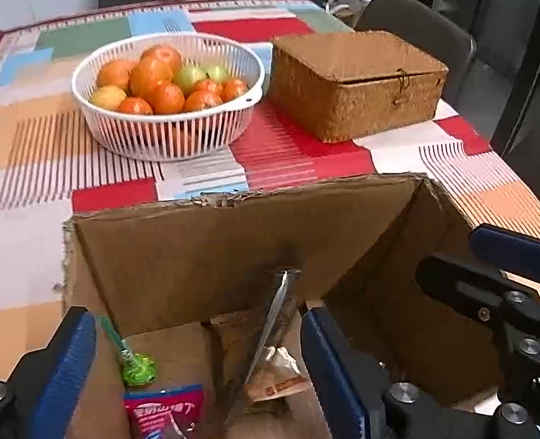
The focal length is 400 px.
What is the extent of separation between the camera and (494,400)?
0.302 m

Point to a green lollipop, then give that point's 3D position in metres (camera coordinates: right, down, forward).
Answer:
(133, 366), at (-0.094, 0.105, 0.260)

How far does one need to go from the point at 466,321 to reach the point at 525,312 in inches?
5.88

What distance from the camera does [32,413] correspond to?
69 millimetres

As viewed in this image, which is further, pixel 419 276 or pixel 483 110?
pixel 483 110

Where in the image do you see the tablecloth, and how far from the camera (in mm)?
(6,173), 426 mm

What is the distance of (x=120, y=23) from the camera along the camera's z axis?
810 mm

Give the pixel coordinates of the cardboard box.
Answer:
(202, 251)

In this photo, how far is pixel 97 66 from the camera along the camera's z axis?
1.696 ft

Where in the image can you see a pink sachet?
[170, 428]

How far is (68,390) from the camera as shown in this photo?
0.089 m

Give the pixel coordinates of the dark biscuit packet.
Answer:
[271, 343]

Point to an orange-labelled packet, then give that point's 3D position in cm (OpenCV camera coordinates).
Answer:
(278, 378), at (0.9, 11.0, 26.5)

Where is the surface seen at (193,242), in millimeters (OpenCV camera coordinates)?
(-46, 14, 237)

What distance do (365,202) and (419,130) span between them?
1.287 ft

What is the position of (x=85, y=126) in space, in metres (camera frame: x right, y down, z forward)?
(-0.256, -0.132, 0.508)

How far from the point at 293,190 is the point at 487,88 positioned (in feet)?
5.525

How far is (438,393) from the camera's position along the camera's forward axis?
0.877 ft

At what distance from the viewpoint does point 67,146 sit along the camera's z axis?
0.474 meters

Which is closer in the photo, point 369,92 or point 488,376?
point 488,376

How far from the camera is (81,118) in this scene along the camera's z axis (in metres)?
0.521

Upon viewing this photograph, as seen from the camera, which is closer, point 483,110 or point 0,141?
point 0,141

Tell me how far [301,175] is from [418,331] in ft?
0.797
